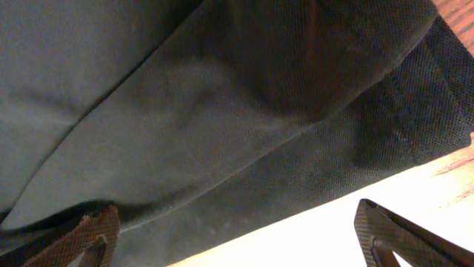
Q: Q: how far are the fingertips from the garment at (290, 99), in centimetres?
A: Approximately 6.4 cm.
